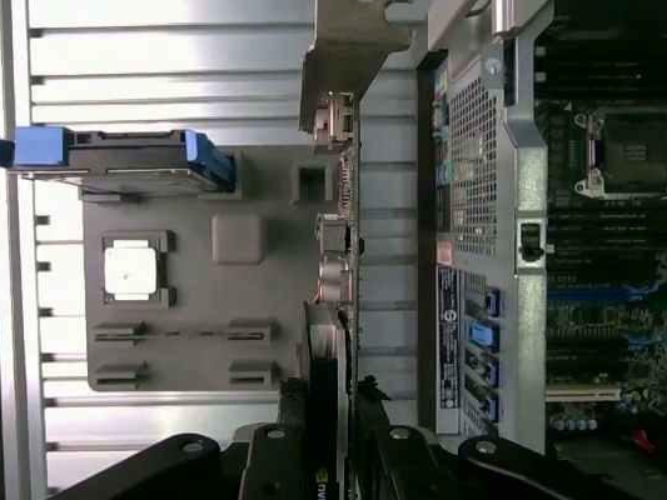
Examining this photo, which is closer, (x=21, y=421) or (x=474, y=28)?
(x=474, y=28)

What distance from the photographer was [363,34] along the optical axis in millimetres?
117

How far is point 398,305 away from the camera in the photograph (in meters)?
0.433

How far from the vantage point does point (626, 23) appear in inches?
15.09

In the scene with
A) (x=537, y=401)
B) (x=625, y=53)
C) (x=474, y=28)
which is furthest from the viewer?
(x=625, y=53)

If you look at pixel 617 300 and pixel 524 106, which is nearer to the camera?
pixel 524 106

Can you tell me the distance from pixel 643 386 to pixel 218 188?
0.387 metres

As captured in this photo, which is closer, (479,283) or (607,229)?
(479,283)

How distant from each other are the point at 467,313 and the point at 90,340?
12.13 inches

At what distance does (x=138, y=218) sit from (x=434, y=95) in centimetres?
26.7

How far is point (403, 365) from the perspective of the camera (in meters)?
0.435

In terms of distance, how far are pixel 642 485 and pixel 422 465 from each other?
349 mm

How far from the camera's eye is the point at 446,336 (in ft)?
1.369

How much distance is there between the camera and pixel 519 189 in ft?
0.853

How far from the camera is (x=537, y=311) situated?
26.3 centimetres

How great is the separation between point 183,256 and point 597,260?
34.7cm

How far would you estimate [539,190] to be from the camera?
0.855 ft

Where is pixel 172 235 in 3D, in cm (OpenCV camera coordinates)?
(-13.7, -1.2, 41.1)

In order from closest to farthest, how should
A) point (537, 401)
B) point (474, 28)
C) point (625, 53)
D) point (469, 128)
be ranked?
point (537, 401) < point (474, 28) < point (469, 128) < point (625, 53)

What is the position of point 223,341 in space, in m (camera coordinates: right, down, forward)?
(-0.094, 0.078, 0.415)

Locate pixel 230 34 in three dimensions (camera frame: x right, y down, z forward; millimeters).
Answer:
(-88, -185, 414)

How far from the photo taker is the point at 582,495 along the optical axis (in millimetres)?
86

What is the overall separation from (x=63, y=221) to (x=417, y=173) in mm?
307
